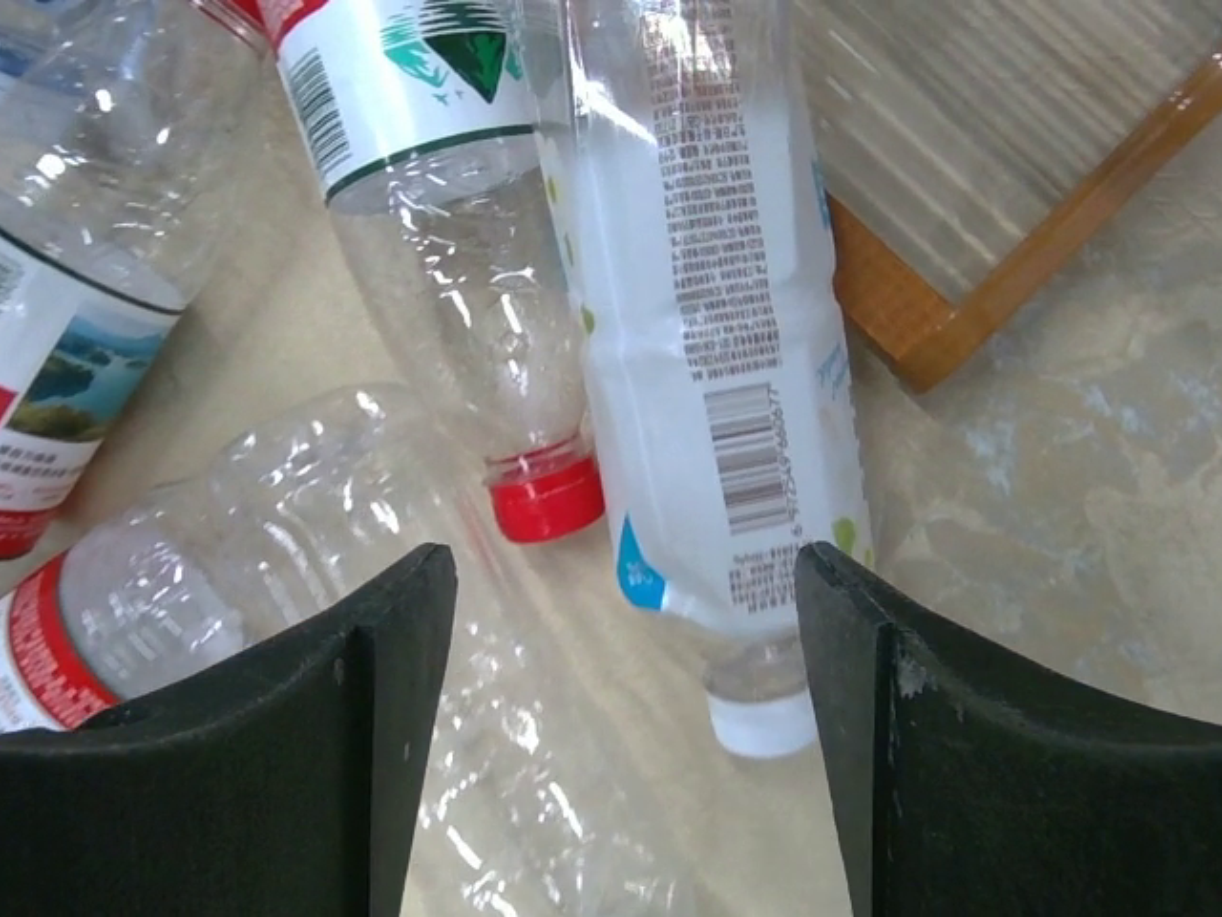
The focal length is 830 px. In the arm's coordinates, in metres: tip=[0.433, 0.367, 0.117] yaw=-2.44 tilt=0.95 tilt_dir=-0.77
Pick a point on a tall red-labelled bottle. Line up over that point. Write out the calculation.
Tall red-labelled bottle: at (62, 256)
Going straight down, the gripper lands at: (650, 546)
Error right in the picture ≈ -0.153 m
Error up in the picture ≈ 0.073 m
Picture right, in the arm's axes = (cos(yaw), sin(yaw)) = (cos(-2.44), sin(-2.44)) = (-0.764, -0.645)
Picture up, in the arm's axes = (-sin(yaw), cos(yaw)) = (0.645, -0.764)
Move = error right · picture right + error up · picture up = -0.153 · (-0.764, -0.645) + 0.073 · (0.645, -0.764) = (0.164, 0.043) m
Target = tip + move = (0.433, 0.367) + (0.164, 0.043) = (0.597, 0.410) m
Length of the move = √(0.164² + 0.043²) = 0.170 m
Lined up before moving (within 0.02 m)? 0.170 ≥ 0.02, so no
